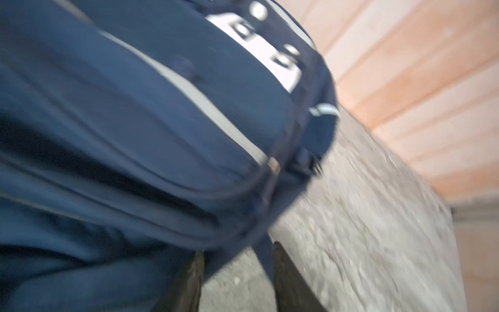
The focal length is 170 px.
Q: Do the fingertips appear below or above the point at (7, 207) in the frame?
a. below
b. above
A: a. below
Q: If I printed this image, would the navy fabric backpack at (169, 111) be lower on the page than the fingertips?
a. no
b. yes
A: a. no
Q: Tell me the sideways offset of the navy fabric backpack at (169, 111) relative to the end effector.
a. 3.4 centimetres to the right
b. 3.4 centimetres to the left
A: b. 3.4 centimetres to the left
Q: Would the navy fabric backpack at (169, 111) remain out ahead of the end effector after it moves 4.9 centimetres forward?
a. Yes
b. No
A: b. No
